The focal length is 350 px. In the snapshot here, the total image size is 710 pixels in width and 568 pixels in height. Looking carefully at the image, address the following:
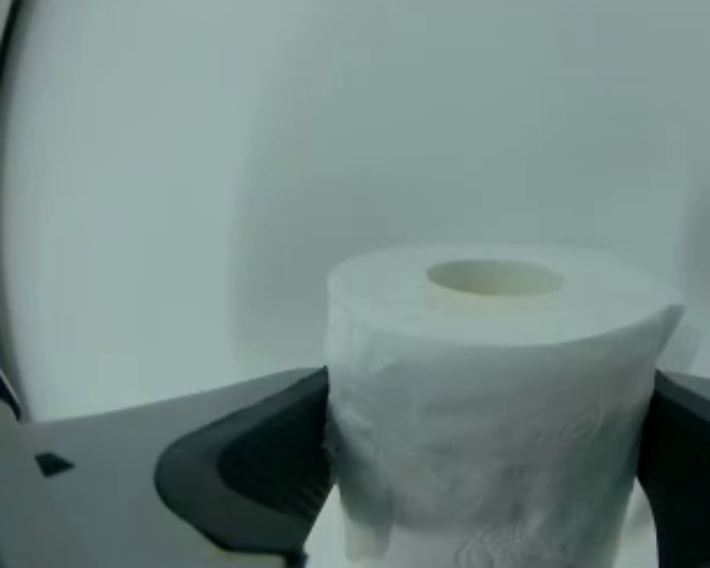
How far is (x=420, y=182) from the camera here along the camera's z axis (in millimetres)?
260

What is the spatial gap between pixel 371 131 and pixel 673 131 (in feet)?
0.770

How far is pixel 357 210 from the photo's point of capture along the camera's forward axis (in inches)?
11.55

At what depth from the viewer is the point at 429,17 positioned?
0.740 feet

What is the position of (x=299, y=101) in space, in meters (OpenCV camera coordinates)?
(-0.058, -0.157, 0.301)

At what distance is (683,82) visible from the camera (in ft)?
0.458

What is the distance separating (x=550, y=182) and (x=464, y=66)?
0.368ft

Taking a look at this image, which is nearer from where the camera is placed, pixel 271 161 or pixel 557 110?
pixel 557 110

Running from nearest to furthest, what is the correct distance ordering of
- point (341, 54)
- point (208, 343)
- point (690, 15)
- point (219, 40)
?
point (690, 15) < point (341, 54) < point (219, 40) < point (208, 343)

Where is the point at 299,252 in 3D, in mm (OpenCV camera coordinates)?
(-50, -27, 333)

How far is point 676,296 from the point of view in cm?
17.3

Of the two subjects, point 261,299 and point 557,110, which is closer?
point 557,110

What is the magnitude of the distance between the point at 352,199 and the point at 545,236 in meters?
0.158

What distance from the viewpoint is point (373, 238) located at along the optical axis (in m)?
0.291

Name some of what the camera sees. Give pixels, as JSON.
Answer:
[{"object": "full white roll", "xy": [497, 417]}]

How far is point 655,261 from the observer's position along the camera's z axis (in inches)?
7.21

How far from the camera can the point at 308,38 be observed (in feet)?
0.930

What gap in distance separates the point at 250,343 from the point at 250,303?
0.141ft
